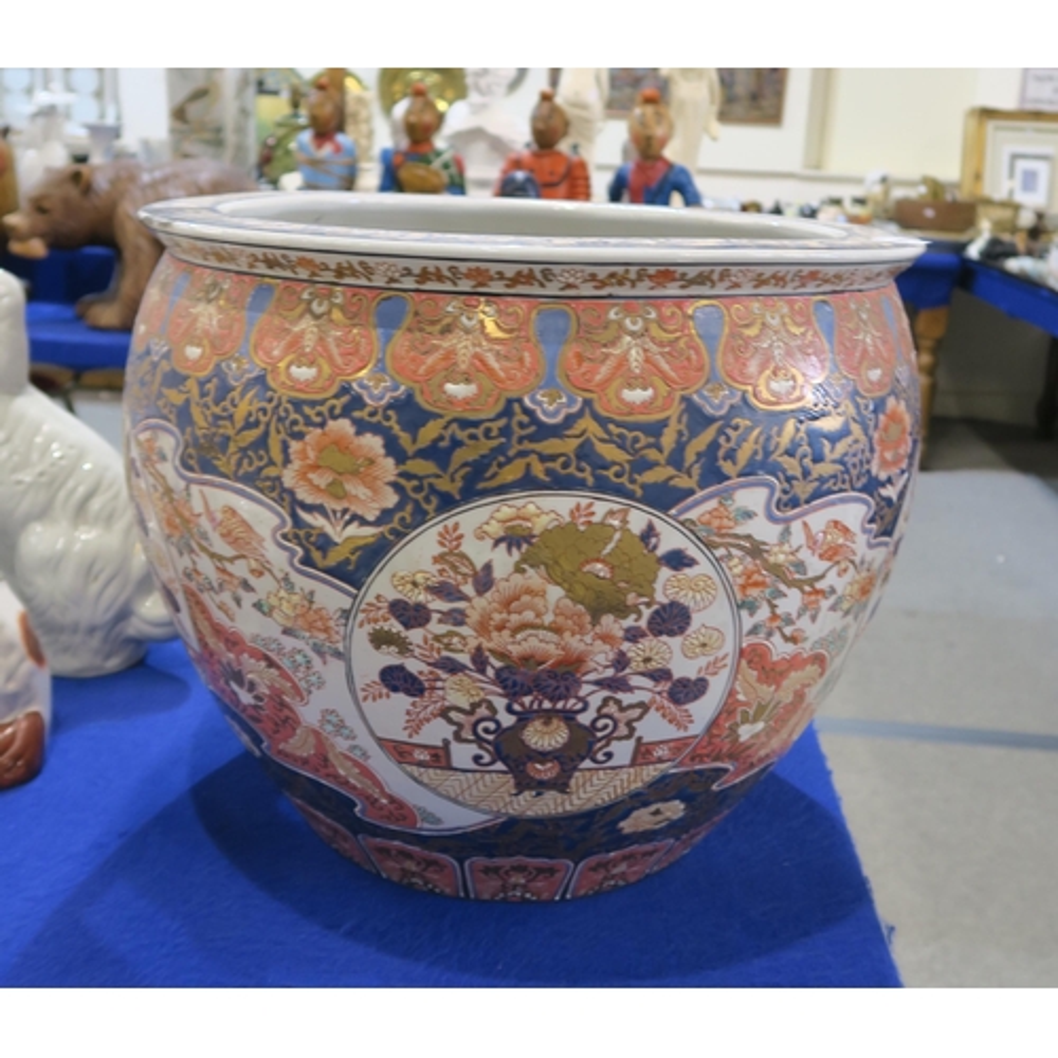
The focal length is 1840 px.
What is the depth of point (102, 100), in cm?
361.2
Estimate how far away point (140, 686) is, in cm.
139.9
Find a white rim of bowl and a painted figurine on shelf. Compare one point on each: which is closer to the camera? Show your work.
White rim of bowl: at (515, 248), depth ~ 86.7 cm
Painted figurine on shelf: at (652, 159), depth ~ 261.8 cm
Comparison: 86.7 < 261.8
Closer to the camera: white rim of bowl
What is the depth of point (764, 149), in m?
3.886
